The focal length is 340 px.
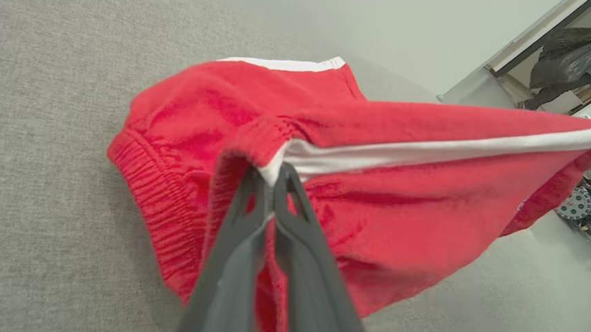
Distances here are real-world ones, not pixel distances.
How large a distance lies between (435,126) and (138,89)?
0.568 feet

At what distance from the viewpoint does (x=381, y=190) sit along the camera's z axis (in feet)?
0.51

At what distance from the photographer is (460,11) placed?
0.92m

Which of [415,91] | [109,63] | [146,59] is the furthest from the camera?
[415,91]

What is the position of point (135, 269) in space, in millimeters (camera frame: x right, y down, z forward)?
(-75, 49, 152)

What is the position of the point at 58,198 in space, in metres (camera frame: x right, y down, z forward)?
(-0.109, 0.015, 0.144)

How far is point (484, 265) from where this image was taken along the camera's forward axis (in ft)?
1.26

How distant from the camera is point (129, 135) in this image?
15.8cm

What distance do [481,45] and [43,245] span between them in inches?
47.98

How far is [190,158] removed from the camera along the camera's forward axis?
0.536ft

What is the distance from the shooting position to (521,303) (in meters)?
0.40

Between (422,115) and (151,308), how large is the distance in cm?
15.2

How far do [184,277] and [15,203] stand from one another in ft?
0.26

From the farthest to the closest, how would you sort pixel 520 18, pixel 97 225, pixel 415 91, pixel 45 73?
pixel 520 18
pixel 415 91
pixel 45 73
pixel 97 225

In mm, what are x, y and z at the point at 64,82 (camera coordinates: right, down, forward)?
(-130, -47, 174)

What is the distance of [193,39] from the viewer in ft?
0.89

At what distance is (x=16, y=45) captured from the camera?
0.17 metres

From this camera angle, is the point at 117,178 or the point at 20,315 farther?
the point at 117,178

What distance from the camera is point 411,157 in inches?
6.20

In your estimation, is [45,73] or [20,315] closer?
[20,315]

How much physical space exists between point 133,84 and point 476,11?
101.7 cm

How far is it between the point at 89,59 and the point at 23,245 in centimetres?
12.0
